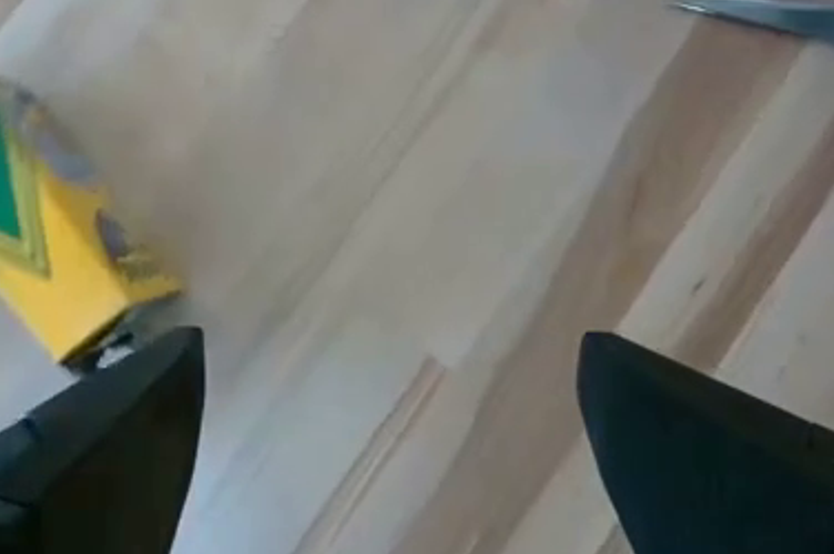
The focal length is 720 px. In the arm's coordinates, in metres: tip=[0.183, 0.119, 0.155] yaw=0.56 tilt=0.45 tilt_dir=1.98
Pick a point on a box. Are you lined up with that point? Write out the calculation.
Box: at (18, 224)
Where the gripper would land: (339, 332)
Offset right in the image: about -0.096 m
Offset up in the image: about 0.033 m
Image right, in the arm's axes = (cos(yaw), sin(yaw)) = (cos(0.56), sin(0.56)) = (0.847, 0.531)
Image up, in the arm's axes = (-sin(yaw), cos(yaw)) = (-0.531, 0.847)
Move = offset right * image right + offset up * image up = -0.096 * (0.847, 0.531) + 0.033 * (-0.531, 0.847) = (-0.099, -0.023) m
Target = tip + move = (0.183, 0.119) + (-0.099, -0.023) = (0.084, 0.096) m
Length of the move = sqrt((-0.099)^2 + (-0.023)^2) = 0.102 m
Lined up (within 0.02 m)? 0.102 >= 0.02, so no
